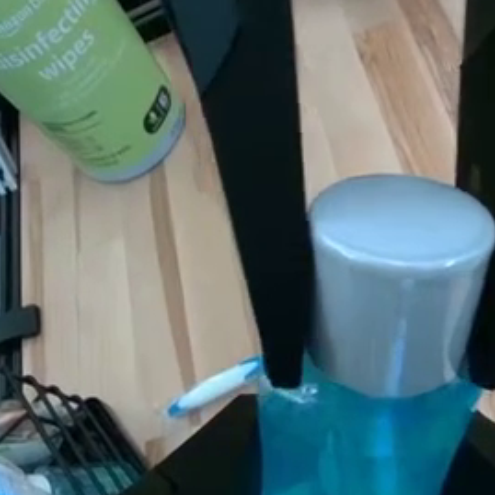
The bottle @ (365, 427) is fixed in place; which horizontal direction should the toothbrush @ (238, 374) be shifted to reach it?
Right.
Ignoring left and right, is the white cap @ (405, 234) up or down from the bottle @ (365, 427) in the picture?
Up.
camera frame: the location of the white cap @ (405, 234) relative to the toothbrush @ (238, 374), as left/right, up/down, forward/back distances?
4.7 cm right, 4.6 cm up, 32.3 cm back.
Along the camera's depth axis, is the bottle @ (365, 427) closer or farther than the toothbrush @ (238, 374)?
Closer.
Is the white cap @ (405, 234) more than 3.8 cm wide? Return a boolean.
False
